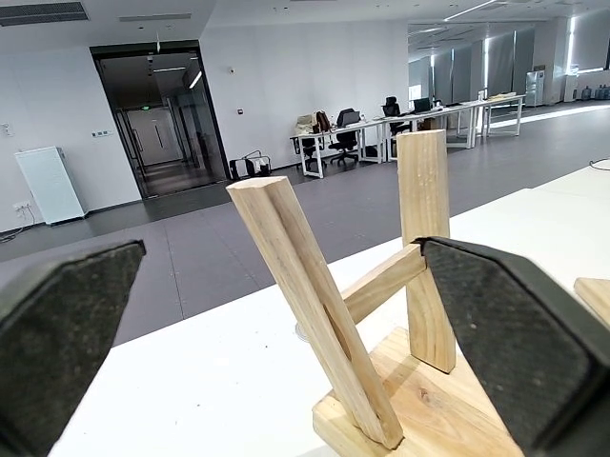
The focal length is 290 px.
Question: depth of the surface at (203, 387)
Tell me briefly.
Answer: Somewhere near 337 mm.

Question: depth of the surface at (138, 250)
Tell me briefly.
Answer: Somewhere near 92 mm.

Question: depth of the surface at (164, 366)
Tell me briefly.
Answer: Somewhere near 383 mm.

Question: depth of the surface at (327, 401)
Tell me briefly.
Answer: Somewhere near 267 mm.

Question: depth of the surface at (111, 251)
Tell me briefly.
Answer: Somewhere near 79 mm.

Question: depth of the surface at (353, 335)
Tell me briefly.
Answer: Somewhere near 192 mm.

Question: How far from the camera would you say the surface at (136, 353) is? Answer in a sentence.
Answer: Its depth is about 416 mm.

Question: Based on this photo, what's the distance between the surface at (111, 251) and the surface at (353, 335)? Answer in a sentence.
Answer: That's roughly 154 mm.

